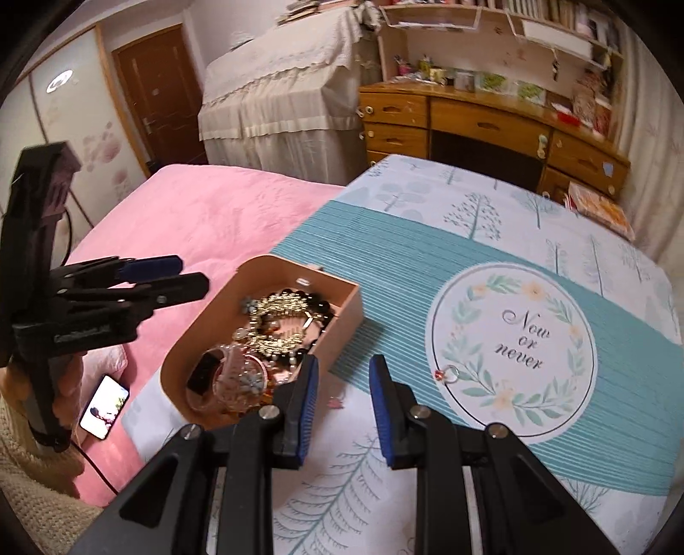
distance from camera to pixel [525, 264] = 26.6 cm
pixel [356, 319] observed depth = 24.1 cm
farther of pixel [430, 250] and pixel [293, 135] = pixel [293, 135]
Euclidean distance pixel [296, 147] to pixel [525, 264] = 137.4 cm
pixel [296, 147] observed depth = 128.2 cm
